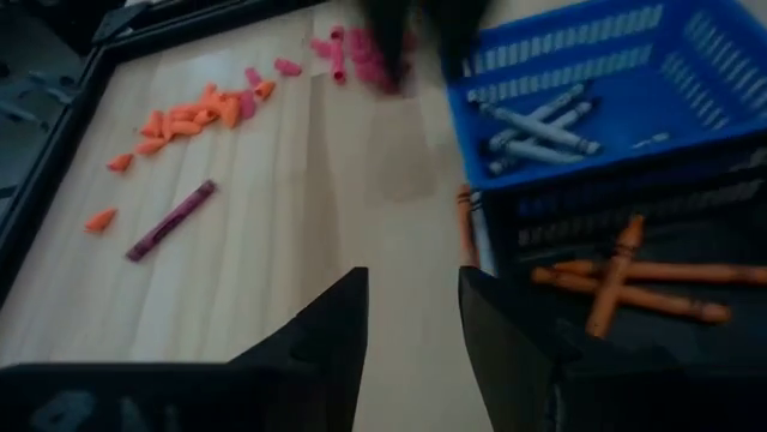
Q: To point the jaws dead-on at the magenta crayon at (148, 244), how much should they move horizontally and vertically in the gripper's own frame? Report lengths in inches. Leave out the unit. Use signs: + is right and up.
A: (-7.4, -2.3)
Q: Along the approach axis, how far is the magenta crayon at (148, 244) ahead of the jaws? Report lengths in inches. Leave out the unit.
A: 6.5
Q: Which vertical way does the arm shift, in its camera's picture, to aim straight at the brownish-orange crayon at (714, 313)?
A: down
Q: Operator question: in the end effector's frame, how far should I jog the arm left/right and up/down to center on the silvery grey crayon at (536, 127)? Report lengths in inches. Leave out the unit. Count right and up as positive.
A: (3.2, 1.1)
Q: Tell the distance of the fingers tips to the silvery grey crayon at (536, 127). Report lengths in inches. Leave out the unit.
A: 6.5
